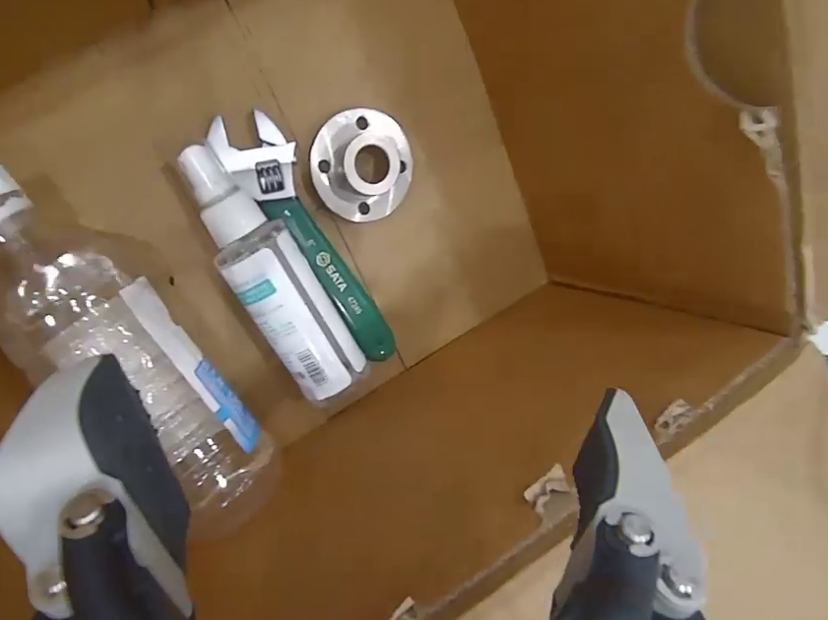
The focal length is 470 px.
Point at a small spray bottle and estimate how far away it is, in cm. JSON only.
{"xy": [258, 263], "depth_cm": 21.8}
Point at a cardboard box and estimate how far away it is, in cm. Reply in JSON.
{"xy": [578, 29], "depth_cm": 18.9}
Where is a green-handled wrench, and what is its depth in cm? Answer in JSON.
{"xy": [263, 169], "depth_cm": 23.1}
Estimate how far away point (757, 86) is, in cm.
13.9
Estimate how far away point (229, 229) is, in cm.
22.2
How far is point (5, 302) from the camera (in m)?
0.179
